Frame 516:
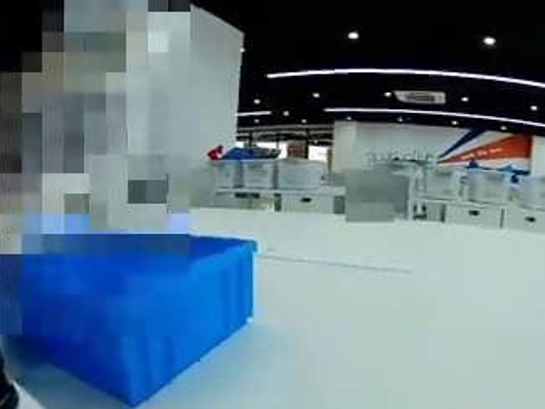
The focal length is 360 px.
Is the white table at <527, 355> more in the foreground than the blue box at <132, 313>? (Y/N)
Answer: N.
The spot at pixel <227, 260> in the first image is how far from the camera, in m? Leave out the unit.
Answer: 0.264
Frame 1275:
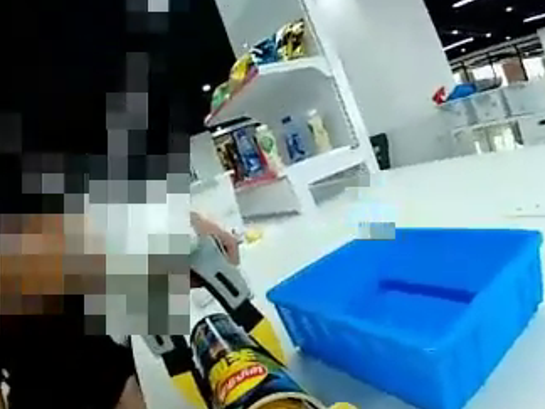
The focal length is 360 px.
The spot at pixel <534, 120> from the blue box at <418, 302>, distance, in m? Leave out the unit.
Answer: 2.338
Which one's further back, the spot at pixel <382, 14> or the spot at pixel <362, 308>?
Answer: spot at pixel <382, 14>
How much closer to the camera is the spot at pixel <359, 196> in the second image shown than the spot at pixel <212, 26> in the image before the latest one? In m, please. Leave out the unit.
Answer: 2.156
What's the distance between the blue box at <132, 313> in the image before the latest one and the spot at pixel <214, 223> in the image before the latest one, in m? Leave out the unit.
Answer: 0.746
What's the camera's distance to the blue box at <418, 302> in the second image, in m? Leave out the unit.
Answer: 0.348
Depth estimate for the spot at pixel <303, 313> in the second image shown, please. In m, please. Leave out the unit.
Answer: 0.299
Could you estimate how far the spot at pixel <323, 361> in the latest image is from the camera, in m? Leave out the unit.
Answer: 0.323
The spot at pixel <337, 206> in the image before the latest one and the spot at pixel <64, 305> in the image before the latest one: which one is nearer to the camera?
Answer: spot at pixel <64, 305> in the image before the latest one
